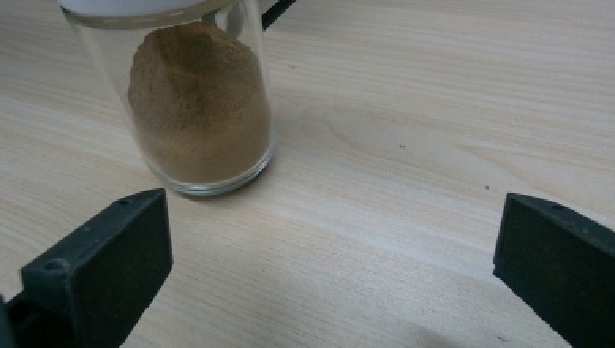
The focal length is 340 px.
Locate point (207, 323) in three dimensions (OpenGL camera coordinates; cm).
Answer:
(-4.2, -6.3, -14.2)

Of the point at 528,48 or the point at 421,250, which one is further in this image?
the point at 528,48

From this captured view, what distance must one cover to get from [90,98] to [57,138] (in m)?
0.04

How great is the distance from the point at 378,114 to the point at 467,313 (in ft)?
0.44

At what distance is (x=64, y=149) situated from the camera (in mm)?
222

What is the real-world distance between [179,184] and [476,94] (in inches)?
8.05

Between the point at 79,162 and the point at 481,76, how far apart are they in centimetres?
28.2

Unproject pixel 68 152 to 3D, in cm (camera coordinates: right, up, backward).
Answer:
(-15.5, 1.4, -21.9)

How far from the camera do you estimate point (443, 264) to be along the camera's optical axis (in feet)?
0.51

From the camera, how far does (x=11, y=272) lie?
162 millimetres

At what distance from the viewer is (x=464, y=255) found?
0.16 metres

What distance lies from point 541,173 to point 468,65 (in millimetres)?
113

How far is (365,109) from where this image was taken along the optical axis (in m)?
0.23

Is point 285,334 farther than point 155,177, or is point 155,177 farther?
point 155,177

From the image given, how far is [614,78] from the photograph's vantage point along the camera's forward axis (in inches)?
9.66

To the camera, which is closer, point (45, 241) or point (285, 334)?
point (285, 334)

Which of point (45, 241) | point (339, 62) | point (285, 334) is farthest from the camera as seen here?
point (339, 62)

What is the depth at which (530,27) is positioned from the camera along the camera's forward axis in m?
0.30

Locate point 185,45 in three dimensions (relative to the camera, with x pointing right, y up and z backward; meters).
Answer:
(-0.047, 0.050, -0.132)

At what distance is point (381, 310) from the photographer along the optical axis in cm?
14.3

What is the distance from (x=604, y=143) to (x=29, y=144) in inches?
14.25

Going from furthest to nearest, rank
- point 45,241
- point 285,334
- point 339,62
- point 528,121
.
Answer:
point 339,62 > point 528,121 > point 45,241 > point 285,334

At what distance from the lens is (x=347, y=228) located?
0.563 feet
